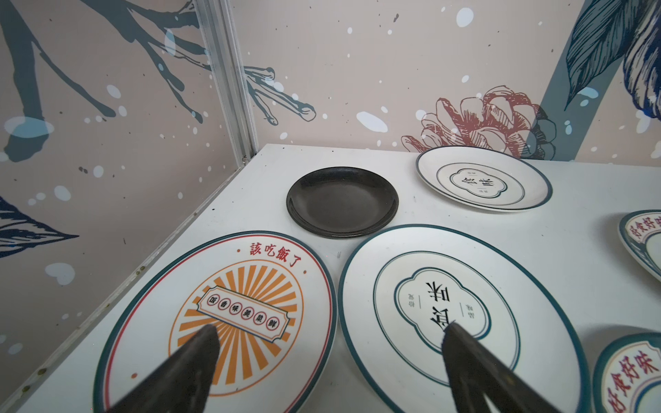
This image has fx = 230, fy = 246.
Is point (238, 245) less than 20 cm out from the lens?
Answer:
No
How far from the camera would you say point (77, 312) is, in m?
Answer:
0.253
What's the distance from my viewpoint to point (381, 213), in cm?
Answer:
29.8
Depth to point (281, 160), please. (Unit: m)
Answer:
0.443
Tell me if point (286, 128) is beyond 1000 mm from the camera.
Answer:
No
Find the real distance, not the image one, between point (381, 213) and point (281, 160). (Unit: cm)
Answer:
23.2
